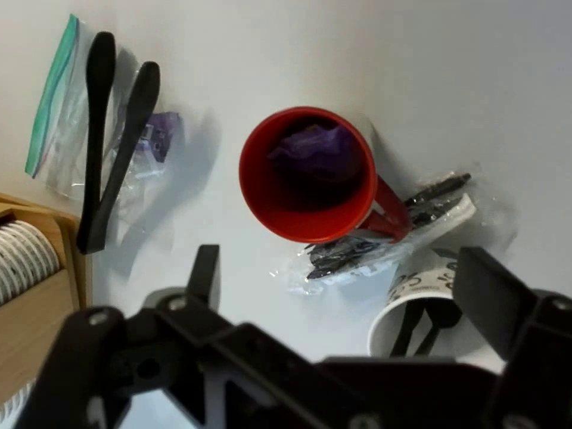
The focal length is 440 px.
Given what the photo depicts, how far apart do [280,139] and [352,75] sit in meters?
0.092

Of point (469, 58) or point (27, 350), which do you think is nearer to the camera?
point (469, 58)

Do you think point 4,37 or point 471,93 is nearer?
point 471,93

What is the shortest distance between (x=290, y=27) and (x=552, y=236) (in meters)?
0.262

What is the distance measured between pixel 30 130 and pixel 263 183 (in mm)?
303

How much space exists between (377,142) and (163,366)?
0.291 meters

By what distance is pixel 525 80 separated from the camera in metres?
0.325

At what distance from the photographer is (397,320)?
1.084ft

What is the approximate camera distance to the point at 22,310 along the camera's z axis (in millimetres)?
410

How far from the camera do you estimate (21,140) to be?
460mm

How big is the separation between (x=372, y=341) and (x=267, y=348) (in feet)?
0.747

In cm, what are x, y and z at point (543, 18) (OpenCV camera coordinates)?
(17.3, -13.3, 31.0)

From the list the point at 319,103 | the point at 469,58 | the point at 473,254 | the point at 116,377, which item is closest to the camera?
the point at 116,377

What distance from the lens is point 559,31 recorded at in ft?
1.019

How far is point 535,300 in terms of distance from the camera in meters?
0.129

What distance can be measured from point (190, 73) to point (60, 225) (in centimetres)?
21.6

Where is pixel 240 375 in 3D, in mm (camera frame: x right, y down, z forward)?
(-9, 31, 84)

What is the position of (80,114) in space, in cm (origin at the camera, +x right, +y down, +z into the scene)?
(-20.6, -10.0, 42.4)

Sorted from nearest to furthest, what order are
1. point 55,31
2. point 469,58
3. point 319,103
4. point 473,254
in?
1. point 473,254
2. point 469,58
3. point 319,103
4. point 55,31

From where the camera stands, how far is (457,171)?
1.168 feet

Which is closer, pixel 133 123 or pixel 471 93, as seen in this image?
pixel 471 93

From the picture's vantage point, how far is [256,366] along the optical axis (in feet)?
0.278

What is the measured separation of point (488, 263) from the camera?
146mm
